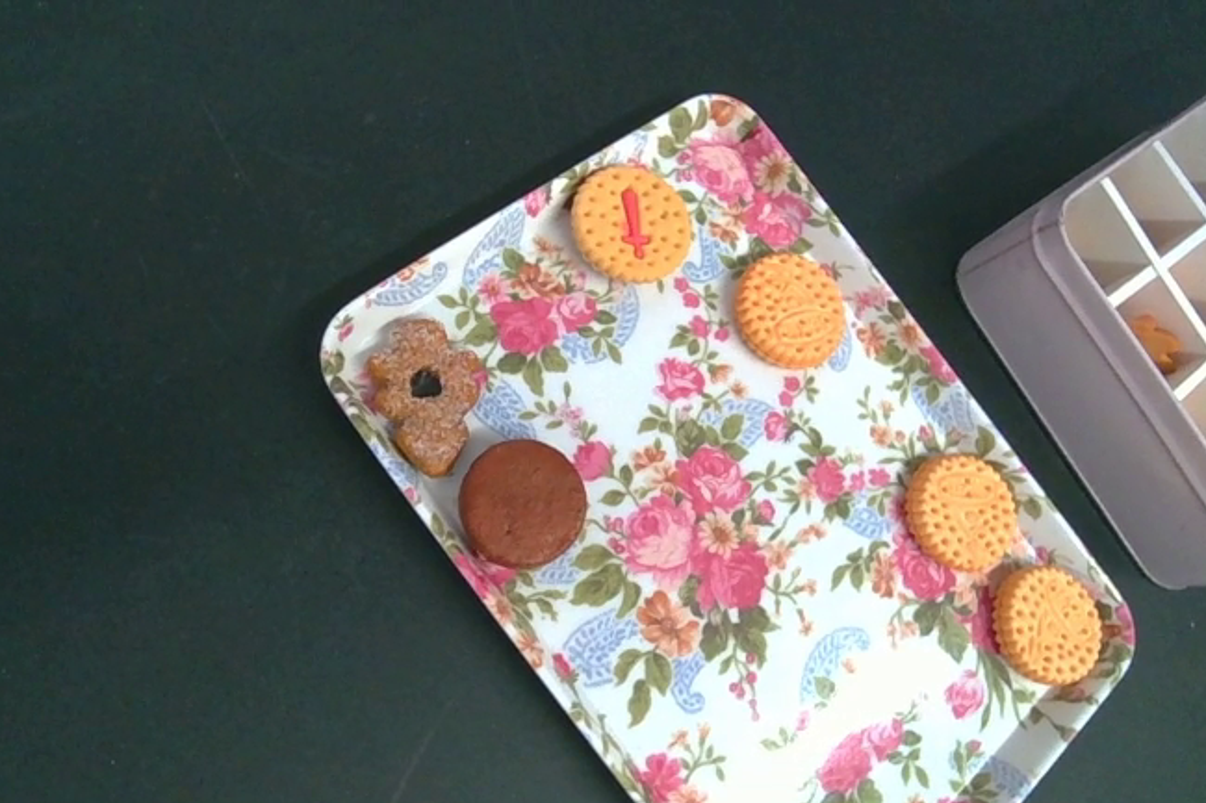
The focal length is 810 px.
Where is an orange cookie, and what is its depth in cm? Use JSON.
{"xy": [787, 297], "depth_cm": 32.4}
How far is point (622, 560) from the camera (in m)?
0.296
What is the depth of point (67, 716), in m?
0.245
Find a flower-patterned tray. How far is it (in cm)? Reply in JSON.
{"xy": [759, 650], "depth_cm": 30.3}
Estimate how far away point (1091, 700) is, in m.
0.320
